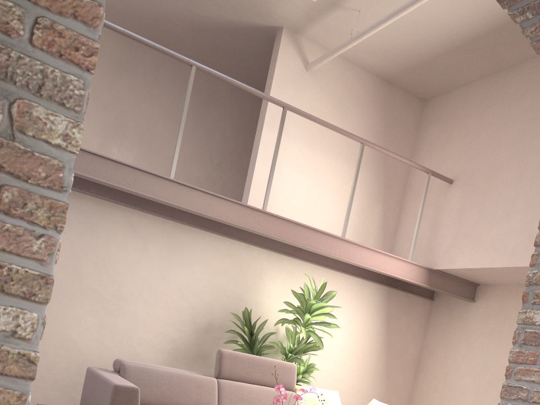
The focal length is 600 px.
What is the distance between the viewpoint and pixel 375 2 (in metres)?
6.02

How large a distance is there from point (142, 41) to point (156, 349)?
260 cm

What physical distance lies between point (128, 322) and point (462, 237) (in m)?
3.43

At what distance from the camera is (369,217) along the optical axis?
7.07m

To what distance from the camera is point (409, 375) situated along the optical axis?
6987 mm

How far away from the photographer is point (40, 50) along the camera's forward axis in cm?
128

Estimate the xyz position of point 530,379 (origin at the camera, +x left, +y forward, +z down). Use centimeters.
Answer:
(-101, 217, 66)

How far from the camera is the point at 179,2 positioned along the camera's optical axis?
22.7 ft

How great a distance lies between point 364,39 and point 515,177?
6.83 feet

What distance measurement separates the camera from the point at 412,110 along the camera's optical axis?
7487 millimetres

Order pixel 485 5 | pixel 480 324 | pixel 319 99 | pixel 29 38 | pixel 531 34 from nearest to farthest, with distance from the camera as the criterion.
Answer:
pixel 29 38, pixel 531 34, pixel 485 5, pixel 480 324, pixel 319 99

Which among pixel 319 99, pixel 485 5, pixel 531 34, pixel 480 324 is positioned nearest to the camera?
pixel 531 34

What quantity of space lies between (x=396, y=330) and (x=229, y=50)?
3733 millimetres

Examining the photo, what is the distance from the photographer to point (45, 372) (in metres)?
5.22

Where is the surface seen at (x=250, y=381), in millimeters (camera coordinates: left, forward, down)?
(180, 5054, 1522)

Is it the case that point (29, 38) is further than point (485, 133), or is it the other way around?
point (485, 133)

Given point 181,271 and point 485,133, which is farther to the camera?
point 485,133

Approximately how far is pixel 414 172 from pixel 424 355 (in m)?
2.16

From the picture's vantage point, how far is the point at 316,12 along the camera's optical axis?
21.1 ft

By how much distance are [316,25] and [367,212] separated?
194 cm

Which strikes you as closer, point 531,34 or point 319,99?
point 531,34

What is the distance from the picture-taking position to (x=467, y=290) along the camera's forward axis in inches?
260

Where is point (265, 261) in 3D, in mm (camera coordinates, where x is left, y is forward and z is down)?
(51, 6304, 593)
